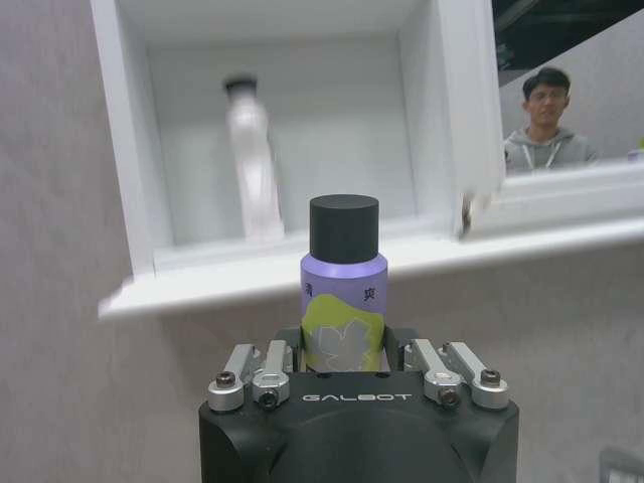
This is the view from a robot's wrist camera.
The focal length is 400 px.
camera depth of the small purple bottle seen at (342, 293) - 18.3 cm
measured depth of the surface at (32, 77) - 38.7 cm
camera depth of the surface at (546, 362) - 49.6 cm
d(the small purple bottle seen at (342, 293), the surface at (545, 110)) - 33.0 cm
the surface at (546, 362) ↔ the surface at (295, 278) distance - 37.5 cm
